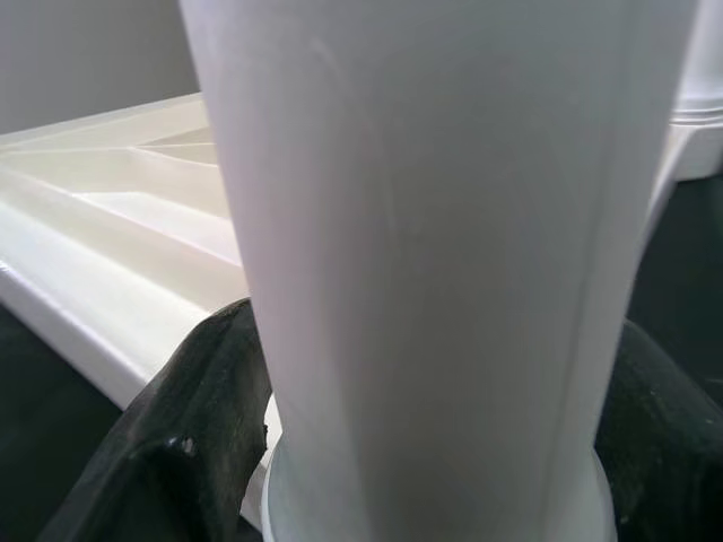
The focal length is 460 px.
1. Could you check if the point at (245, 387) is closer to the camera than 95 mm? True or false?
True.
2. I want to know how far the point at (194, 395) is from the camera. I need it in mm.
The point at (194, 395) lies at roughly 60 mm from the camera.
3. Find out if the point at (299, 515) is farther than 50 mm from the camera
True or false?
True.
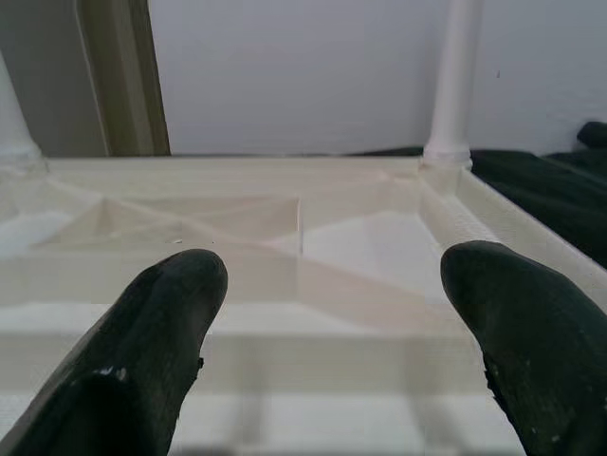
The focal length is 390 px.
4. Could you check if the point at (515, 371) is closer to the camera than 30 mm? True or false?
False.
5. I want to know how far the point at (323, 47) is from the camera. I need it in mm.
The point at (323, 47) lies at roughly 493 mm from the camera.
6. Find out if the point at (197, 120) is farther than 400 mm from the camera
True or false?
True.
